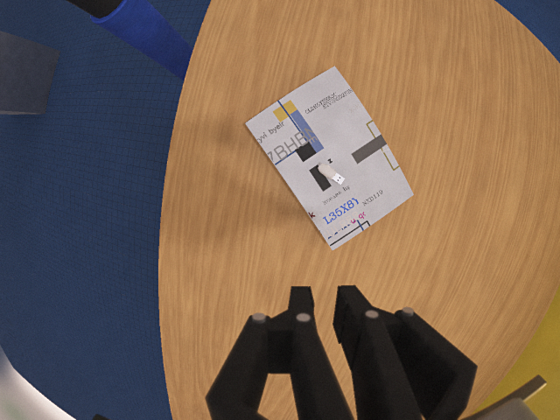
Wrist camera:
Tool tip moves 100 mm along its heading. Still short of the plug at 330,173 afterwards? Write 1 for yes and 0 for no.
1
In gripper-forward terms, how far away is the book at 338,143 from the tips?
About 16.4 cm.
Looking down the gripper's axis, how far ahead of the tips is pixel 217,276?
About 20.6 cm.
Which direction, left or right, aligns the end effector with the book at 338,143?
Right.
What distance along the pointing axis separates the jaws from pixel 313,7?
About 18.5 cm.
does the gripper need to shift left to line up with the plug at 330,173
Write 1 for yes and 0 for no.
0
